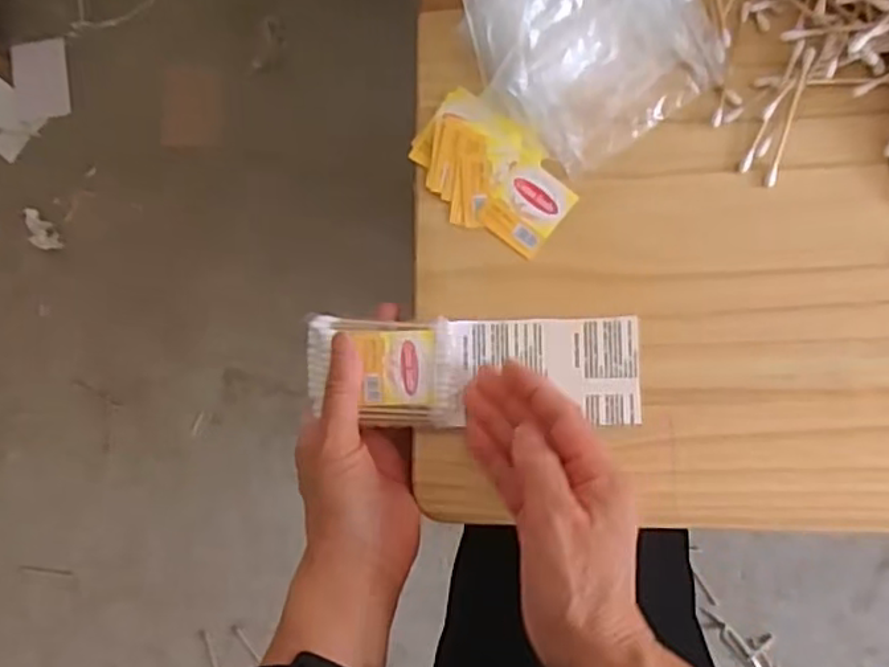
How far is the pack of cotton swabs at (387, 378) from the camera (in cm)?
41.8
